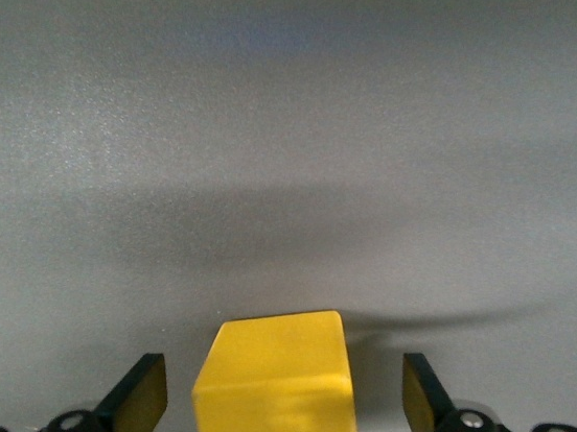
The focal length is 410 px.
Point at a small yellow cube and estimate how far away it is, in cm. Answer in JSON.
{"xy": [277, 396], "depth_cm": 11.3}
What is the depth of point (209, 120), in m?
0.15
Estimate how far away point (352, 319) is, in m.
0.16
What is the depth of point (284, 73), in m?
0.15
